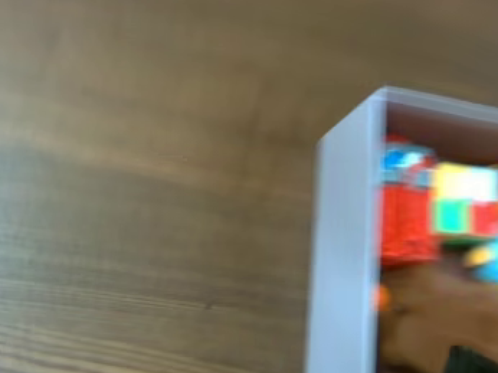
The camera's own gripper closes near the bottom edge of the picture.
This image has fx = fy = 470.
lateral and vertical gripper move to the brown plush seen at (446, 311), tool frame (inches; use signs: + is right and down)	+5.6, +4.6
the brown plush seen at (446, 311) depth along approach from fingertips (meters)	0.161
